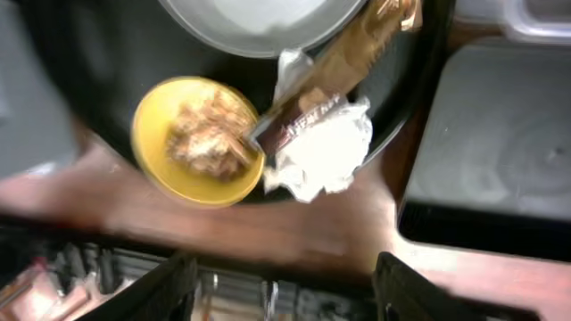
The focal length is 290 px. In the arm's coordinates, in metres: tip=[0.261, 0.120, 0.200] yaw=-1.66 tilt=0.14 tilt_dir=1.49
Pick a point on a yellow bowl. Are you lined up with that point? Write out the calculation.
Yellow bowl: at (197, 187)
Where the gripper would land: (309, 128)
Error right in the image ≈ -0.110 m
Error up in the image ≈ -0.075 m
Image right, in the arm's axes = (cos(yaw), sin(yaw)) = (cos(-1.66), sin(-1.66)) = (-0.089, -0.996)
Image up, in the arm's axes = (-sin(yaw), cos(yaw)) = (0.996, -0.089)
Move = error right · image right + error up · image up = -0.110 · (-0.089, -0.996) + (-0.075) · (0.996, -0.089) = (-0.065, 0.116) m
Goal = tip + move = (0.261, 0.120) + (-0.065, 0.116) = (0.196, 0.236) m
Length of the move = √((-0.065)² + 0.116²) = 0.133 m
Lined up (within 0.02 m)? 0.133 ≥ 0.02, so no
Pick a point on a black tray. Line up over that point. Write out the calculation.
Black tray: at (113, 45)
Where the gripper would land: (309, 128)
Error right in the image ≈ -0.193 m
Error up in the image ≈ 0.055 m
Image right, in the arm's axes = (cos(yaw), sin(yaw)) = (cos(-1.66), sin(-1.66)) = (-0.089, -0.996)
Image up, in the arm's axes = (-sin(yaw), cos(yaw)) = (0.996, -0.089)
Move = error right · image right + error up · image up = -0.193 · (-0.089, -0.996) + 0.055 · (0.996, -0.089) = (0.072, 0.187) m
Goal = tip + move = (0.261, 0.120) + (0.072, 0.187) = (0.333, 0.307) m
Length of the move = √(0.072² + 0.187²) = 0.200 m
Already lined up (within 0.02 m)? 0.200 ≥ 0.02, so no
